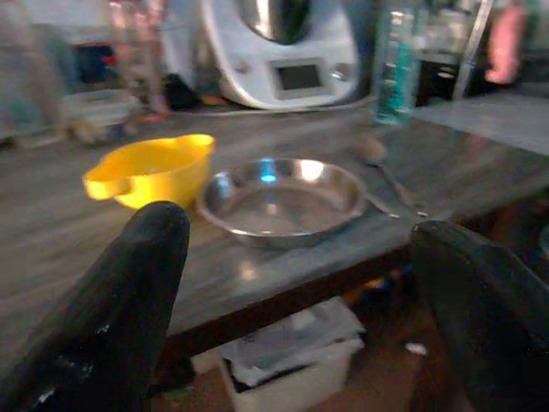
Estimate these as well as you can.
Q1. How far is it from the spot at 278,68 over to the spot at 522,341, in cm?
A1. Just about 67.2 centimetres.

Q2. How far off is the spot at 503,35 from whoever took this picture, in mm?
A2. Roughly 687 millimetres from the viewpoint.

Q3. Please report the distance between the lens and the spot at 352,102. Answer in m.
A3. It's roughly 0.733 metres from the lens.

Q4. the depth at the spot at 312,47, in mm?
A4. It's 704 millimetres away.

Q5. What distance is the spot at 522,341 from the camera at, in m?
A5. Approximately 0.059 metres.

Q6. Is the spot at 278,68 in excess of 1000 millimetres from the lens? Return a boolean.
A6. False

